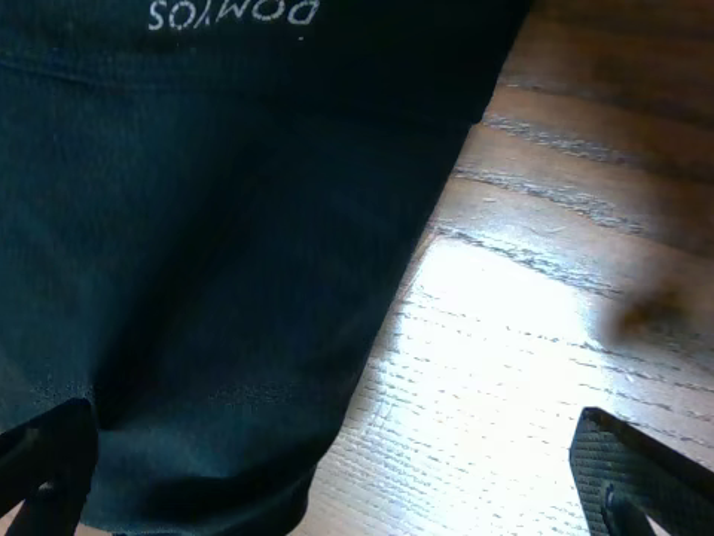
depth check: pixel <449, 215> beyond pixel <534, 30>? Reply YES or NO.
Answer:
YES
Tell me how far into the scene pixel <75, 425> sits, measured from the camera.
Answer:
8.5 cm.
Checking: how far is pixel <638, 322> from my camera right now?
Answer:
The camera is 10.6 cm from pixel <638, 322>.
I need the depth offset of pixel <510, 417> relative to pixel <455, 58>, please.
Answer:
I'd say 2.6 cm.
Say whether pixel <478, 273> is located less than 8.3 cm from the camera that shot this. Reply YES or NO.
Answer:
NO
Estimate the real-world distance between pixel <75, 425> and pixel <455, 58>.
Answer:
About 10.3 cm, straight-line.
